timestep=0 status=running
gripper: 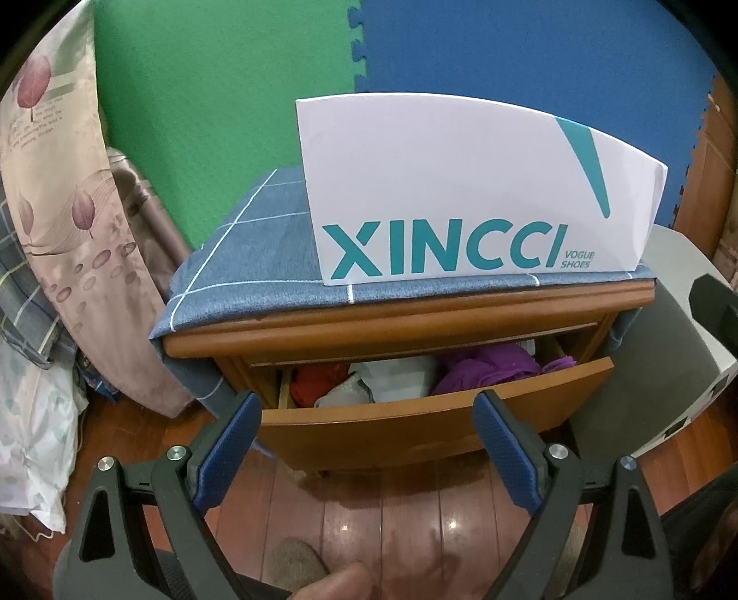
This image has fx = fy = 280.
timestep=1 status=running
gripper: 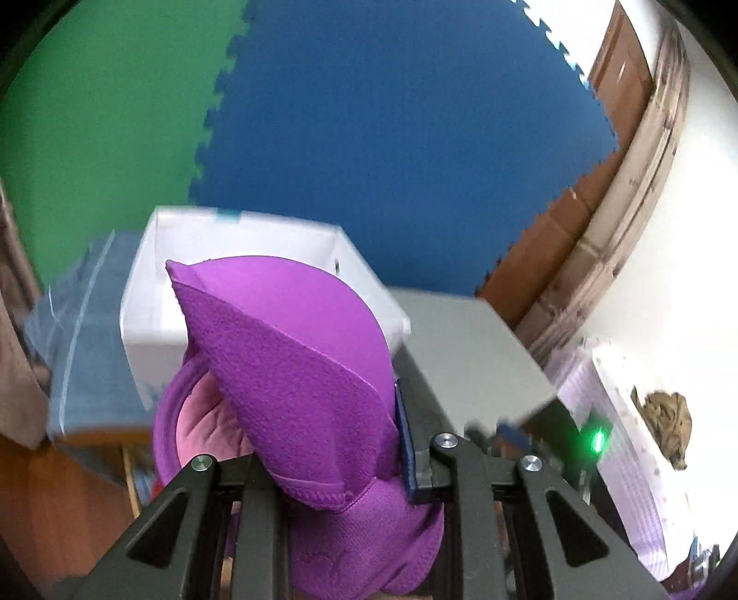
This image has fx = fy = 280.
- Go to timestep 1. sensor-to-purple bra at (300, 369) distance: 6.3 cm
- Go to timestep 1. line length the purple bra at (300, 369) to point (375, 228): 66.7 cm
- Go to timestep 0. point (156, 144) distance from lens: 51.3 cm
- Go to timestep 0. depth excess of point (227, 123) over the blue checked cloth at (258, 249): 27.3 cm
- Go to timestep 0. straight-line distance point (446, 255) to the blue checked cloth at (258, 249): 16.0 cm
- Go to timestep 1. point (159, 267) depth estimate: 32.5 cm
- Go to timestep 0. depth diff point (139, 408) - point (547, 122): 49.5 cm
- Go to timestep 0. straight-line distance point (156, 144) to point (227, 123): 24.4 cm
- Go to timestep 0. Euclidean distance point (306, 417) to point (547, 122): 29.6 cm
